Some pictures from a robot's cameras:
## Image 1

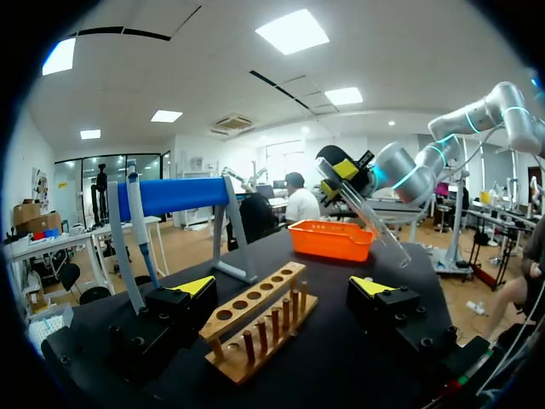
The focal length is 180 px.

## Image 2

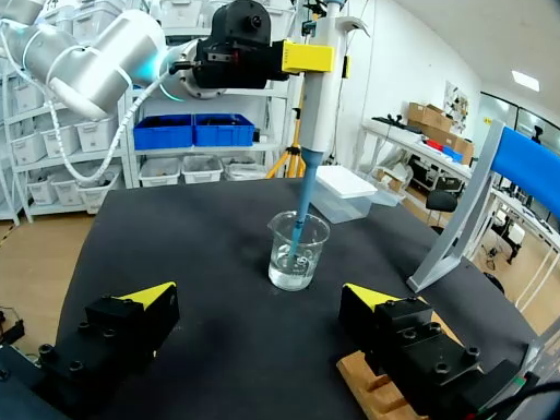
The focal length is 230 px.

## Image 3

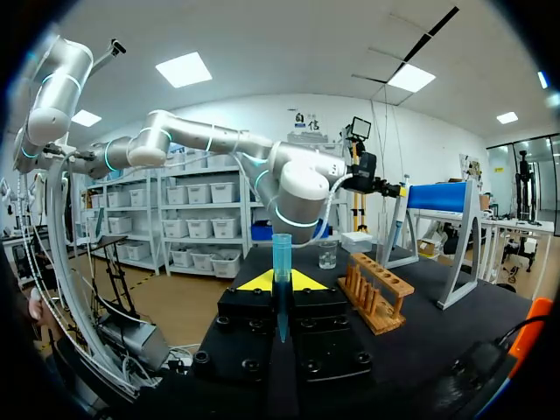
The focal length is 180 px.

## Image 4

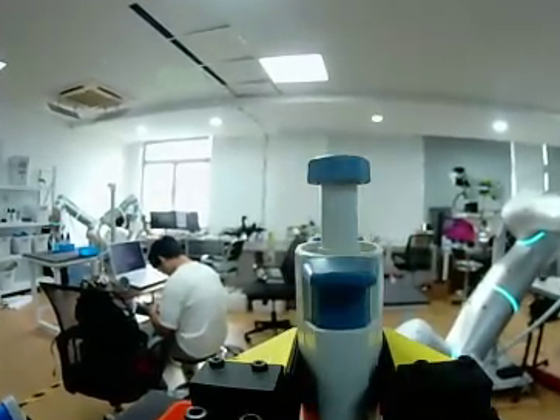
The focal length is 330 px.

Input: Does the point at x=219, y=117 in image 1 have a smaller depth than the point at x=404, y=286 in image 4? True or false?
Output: False
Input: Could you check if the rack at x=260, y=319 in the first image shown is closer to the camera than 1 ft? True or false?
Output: True
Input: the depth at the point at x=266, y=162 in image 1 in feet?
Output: 20.8 ft
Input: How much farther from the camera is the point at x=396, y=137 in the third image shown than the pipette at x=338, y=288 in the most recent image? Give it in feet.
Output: 8.2 ft
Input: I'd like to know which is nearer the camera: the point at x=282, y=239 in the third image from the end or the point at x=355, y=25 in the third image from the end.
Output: The point at x=355, y=25 in the third image from the end
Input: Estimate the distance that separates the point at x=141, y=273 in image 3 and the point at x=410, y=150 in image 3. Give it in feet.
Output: 15.6 ft
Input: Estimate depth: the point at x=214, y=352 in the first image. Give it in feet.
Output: 0.6 ft
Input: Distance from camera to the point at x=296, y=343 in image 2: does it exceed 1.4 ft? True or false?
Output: False
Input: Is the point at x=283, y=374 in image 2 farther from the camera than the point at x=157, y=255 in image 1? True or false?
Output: False
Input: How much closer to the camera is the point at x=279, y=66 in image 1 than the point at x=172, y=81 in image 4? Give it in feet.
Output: 5.1 ft
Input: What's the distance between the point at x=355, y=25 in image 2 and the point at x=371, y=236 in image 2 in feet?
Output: 1.2 ft
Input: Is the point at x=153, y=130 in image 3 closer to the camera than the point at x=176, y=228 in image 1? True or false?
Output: True
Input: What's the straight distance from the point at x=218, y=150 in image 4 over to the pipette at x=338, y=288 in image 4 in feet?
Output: 18.8 ft
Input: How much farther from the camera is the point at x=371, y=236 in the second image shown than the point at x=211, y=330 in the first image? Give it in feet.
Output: 0.8 ft
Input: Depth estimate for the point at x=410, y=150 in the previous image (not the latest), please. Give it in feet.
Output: 8.5 ft
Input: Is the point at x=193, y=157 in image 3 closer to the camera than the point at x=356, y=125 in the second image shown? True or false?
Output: True
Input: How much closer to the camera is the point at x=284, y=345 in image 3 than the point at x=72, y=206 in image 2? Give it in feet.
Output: 3.4 ft
